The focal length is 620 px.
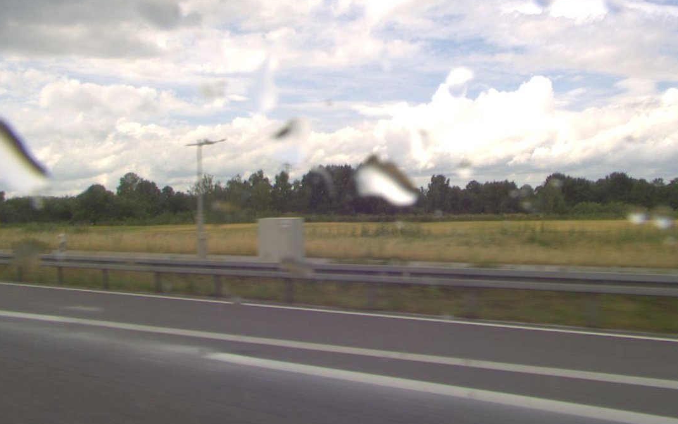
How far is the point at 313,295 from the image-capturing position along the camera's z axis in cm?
1465

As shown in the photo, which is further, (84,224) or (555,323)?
(84,224)

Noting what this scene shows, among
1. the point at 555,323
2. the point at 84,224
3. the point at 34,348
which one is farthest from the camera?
the point at 84,224

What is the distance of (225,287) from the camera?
15.2m

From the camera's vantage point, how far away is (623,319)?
31.5 ft

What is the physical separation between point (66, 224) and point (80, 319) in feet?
192

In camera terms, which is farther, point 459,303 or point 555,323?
point 459,303

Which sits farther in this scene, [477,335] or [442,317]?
[442,317]

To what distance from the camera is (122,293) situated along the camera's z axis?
14308 millimetres

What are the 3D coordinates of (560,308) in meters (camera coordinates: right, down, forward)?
(4.18, 1.74, 11.56)

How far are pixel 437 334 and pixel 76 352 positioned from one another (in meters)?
4.63

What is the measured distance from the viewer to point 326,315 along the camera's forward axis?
10.6m

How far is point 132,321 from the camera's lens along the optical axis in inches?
399

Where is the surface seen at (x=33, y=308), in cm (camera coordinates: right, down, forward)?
(-557, 170, 1158)

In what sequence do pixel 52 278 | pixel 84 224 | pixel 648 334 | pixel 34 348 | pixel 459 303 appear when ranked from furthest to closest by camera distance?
pixel 84 224, pixel 52 278, pixel 459 303, pixel 648 334, pixel 34 348

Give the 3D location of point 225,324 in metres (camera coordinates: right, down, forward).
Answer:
(-1.75, 1.66, 9.66)

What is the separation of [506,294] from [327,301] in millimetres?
3626

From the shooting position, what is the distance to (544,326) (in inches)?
373

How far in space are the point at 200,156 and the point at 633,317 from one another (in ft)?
45.9

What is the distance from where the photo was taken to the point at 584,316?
1008cm

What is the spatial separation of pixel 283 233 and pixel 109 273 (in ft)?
18.6

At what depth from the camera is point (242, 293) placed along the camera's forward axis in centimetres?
1418

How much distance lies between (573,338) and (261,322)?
4638 mm
